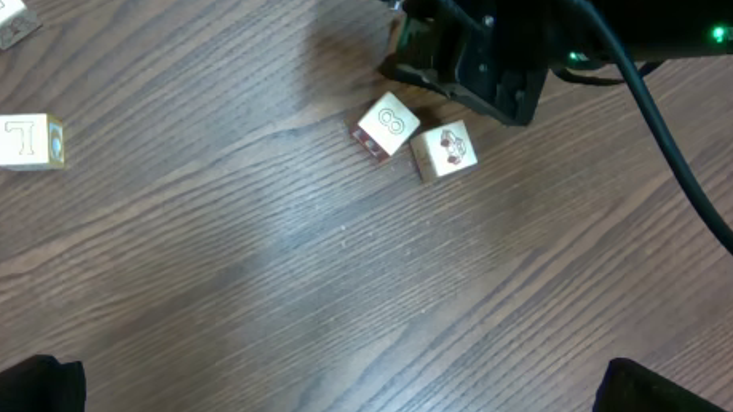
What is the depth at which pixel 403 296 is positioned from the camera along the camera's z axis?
0.362m

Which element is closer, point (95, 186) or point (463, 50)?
point (463, 50)

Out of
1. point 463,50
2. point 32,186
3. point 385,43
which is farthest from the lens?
point 385,43

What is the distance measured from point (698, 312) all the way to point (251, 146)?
13.94 inches

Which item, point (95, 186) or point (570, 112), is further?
point (570, 112)

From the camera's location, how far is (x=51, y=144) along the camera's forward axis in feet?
0.963

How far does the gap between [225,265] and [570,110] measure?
27.3 cm

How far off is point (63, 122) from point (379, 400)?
278mm

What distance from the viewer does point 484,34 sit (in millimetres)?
258

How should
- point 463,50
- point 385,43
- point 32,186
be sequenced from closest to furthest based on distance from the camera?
point 463,50
point 32,186
point 385,43

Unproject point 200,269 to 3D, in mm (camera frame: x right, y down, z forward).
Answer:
(-109, 41, 332)

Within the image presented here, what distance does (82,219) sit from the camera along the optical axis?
1.039 ft

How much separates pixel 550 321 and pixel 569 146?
12.9 centimetres

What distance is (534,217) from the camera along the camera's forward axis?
1.265 feet

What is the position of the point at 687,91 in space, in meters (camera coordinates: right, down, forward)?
(0.245, -0.088, 0.418)

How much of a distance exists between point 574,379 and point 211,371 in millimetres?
256

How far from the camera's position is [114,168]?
323 millimetres

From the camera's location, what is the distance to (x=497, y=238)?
379 mm

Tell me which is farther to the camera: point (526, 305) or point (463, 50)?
point (526, 305)

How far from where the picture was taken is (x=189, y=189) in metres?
0.333

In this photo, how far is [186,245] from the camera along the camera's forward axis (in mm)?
331

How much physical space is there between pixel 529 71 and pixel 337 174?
140 mm

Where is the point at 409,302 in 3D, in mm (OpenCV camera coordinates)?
(29, 67, 362)
